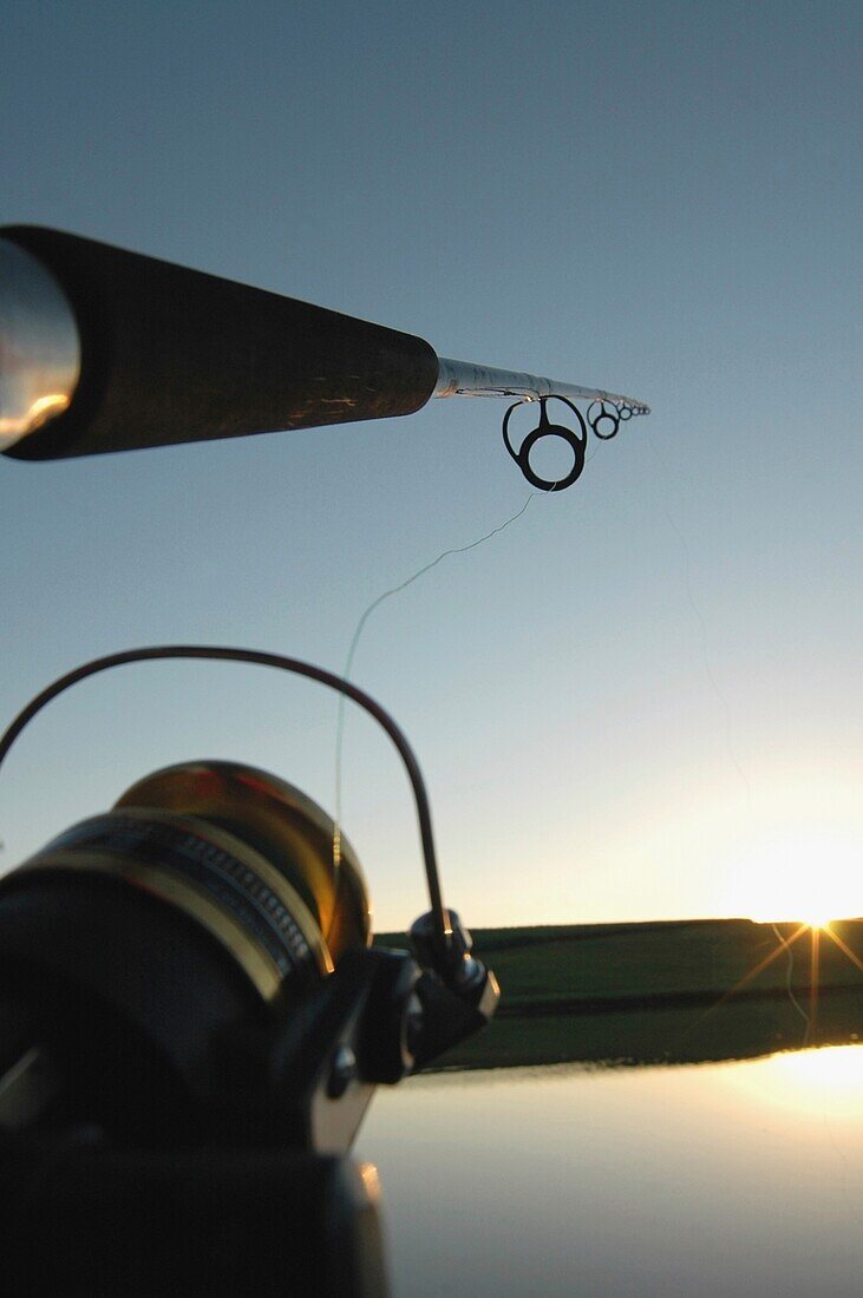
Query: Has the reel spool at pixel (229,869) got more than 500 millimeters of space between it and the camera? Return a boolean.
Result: false
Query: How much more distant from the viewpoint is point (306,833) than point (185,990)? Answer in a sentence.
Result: From the camera, point (306,833) is more distant than point (185,990) by 41 millimeters.
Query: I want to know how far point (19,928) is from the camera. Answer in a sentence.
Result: The distance between the camera and point (19,928) comes out to 270 millimeters.
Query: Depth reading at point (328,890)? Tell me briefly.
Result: Looking through the camera, point (328,890) is about 311 millimeters away.
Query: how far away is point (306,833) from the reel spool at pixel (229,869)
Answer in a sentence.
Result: As the crow flies, the reel spool at pixel (229,869) to point (306,833) is 23 millimeters.
